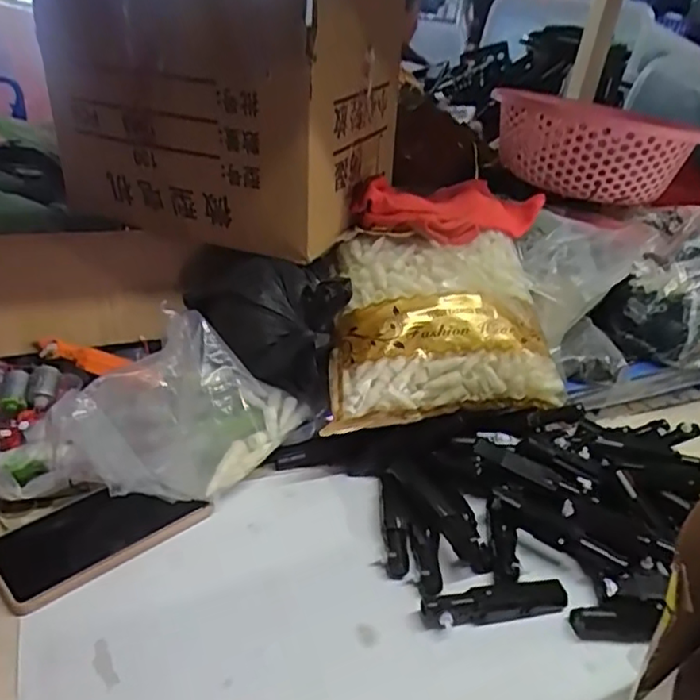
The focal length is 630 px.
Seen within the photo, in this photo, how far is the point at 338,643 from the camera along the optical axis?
0.462 m

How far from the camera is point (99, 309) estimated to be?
0.621 m

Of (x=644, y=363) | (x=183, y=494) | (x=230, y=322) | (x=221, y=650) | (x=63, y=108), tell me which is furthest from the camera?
(x=644, y=363)

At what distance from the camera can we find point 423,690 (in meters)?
0.439

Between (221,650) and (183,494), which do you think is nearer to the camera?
(221,650)

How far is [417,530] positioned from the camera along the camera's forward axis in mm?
542

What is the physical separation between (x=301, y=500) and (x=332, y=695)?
0.616 ft

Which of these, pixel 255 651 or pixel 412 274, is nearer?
pixel 255 651

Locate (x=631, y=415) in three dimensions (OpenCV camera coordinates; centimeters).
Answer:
(35.0, 8.1, 78.6)

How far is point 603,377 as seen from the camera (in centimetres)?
67.2

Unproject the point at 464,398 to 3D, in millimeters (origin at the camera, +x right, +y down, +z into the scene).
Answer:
(105, 45, 580)

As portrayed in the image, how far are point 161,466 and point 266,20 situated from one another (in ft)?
1.137

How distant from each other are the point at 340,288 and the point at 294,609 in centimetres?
26.8

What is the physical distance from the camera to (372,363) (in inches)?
22.28

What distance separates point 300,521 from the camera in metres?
0.557

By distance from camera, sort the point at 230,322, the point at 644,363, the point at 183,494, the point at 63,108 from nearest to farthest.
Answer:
the point at 183,494
the point at 230,322
the point at 63,108
the point at 644,363

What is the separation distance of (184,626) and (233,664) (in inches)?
1.84

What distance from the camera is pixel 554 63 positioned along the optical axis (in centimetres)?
173.6

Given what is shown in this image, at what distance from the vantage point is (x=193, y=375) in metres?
0.568

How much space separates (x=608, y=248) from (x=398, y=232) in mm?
249

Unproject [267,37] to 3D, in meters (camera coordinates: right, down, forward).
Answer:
(-0.064, -0.240, 0.485)

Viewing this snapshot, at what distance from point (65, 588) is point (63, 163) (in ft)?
1.659

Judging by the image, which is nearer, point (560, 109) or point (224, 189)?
point (224, 189)
